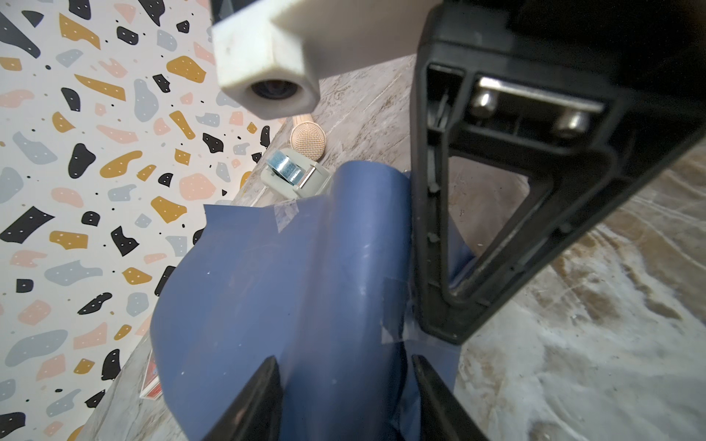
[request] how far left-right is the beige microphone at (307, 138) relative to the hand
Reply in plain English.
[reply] The off-center distance of the beige microphone at (307, 138) from the gripper centerline is 5.0 centimeters to the left.
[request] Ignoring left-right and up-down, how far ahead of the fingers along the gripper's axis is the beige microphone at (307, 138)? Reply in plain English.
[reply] Moving straight along its axis, the tool tip reaches the level of the beige microphone at (307, 138) after 28.4 centimeters.
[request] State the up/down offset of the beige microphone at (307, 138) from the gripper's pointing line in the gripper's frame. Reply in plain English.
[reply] Looking through the wrist camera, the vertical separation between the gripper's forward line and the beige microphone at (307, 138) is 4.5 centimeters up.
